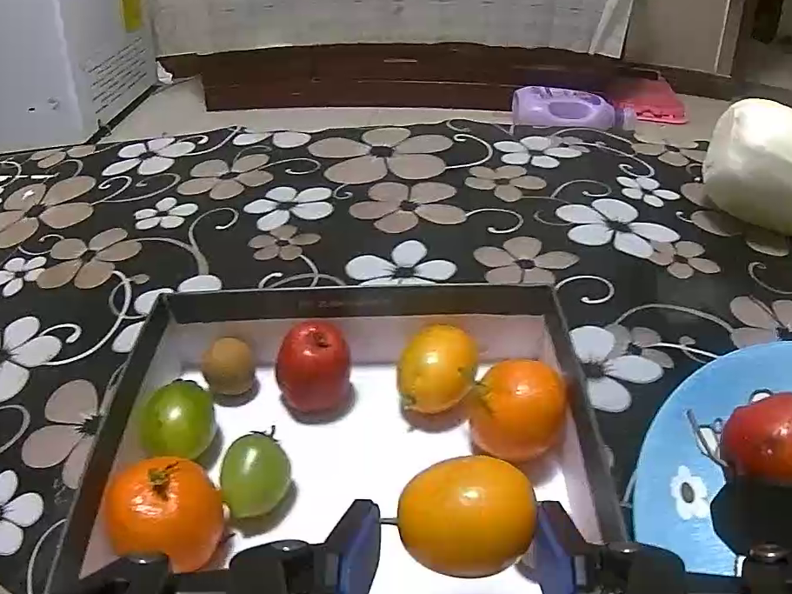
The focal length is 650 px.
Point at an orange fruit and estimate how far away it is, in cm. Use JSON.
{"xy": [519, 397], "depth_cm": 23.5}
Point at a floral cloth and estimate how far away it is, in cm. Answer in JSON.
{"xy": [7, 283], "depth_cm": 33.9}
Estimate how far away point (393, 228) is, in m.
0.388
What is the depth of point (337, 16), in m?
1.524
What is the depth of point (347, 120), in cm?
165.3
